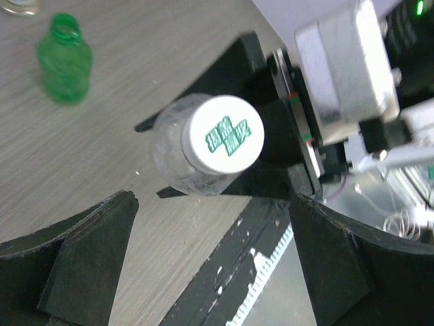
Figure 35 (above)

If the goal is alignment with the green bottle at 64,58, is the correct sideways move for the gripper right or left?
left
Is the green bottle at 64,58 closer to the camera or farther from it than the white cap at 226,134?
farther
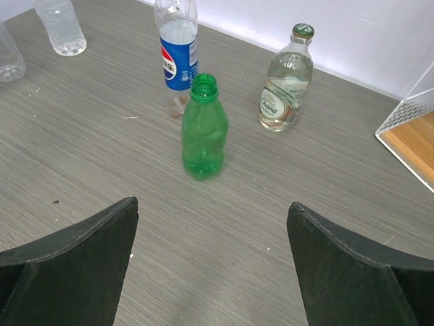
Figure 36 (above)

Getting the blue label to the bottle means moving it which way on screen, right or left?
right
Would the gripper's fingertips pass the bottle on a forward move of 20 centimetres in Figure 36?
no
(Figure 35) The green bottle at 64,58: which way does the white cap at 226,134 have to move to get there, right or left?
left
